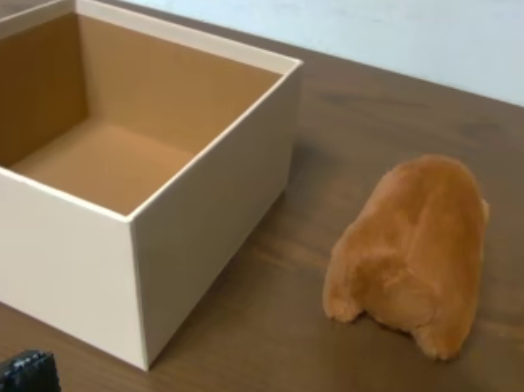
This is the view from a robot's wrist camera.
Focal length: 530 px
the plush grasp width	7.2 centimetres
distance from camera to the plush	25.8 centimetres
